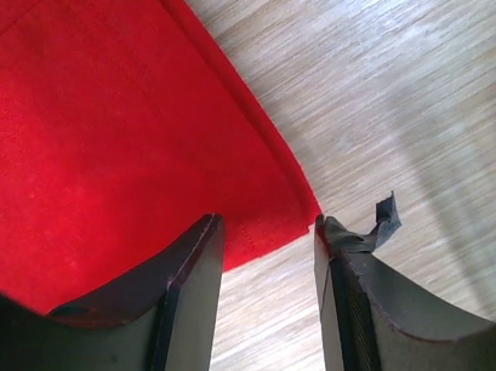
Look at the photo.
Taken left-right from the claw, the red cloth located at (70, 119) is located 6.0 cm left.
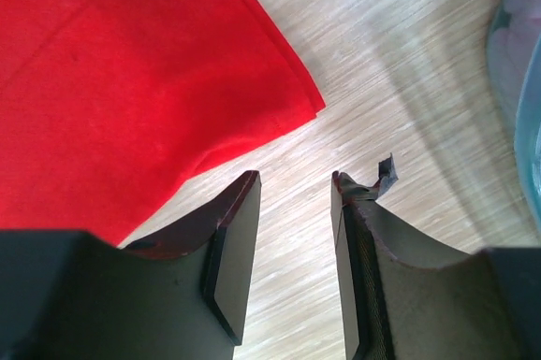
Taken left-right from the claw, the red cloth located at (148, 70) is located 7.1 cm left.
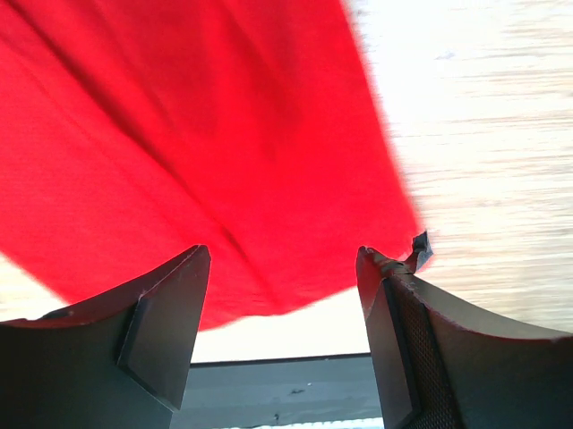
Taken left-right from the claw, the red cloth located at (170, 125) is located 6.0 cm left.
